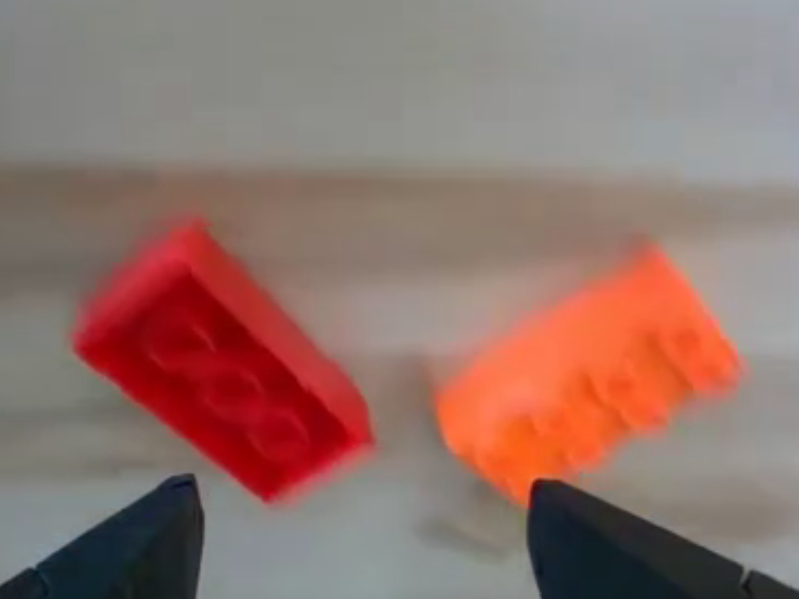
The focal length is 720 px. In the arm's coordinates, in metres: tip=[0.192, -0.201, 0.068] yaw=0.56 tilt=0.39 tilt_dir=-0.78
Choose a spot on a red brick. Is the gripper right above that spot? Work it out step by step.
Red brick: pixel (225, 371)
Where the gripper would land: (321, 270)
Error right in the picture ≈ -0.021 m
Error up in the picture ≈ -0.008 m
Picture right, in the arm's axes = (cos(yaw), sin(yaw)) = (cos(0.56), sin(0.56)) = (0.847, 0.531)
Picture up, in the arm's axes = (-sin(yaw), cos(yaw)) = (-0.531, 0.847)
Move = error right × picture right + error up × picture up = -0.021 × (0.847, 0.531) + (-0.008) × (-0.531, 0.847) = (-0.014, -0.018) m
New position = tip + move = (0.192, -0.201) + (-0.014, -0.018) = (0.178, -0.219) m
Length of the move = √((-0.014)² + (-0.018)²) = 0.023 m
Lined up (within 0.02 m)? 0.023 ≥ 0.02, so no
